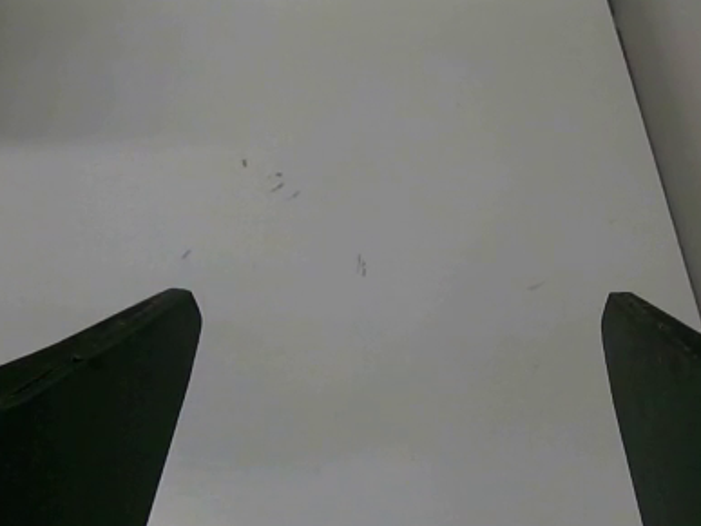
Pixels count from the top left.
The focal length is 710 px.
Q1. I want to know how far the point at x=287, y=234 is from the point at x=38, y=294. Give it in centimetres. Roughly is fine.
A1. 16

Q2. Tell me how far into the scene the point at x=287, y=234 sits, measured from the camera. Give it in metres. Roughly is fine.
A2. 0.51

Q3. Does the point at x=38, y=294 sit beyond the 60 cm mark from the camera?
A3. No.

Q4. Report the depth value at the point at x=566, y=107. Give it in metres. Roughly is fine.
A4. 0.58

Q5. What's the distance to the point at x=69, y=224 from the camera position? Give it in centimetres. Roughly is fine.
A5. 51

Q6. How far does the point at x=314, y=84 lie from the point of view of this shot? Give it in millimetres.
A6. 584

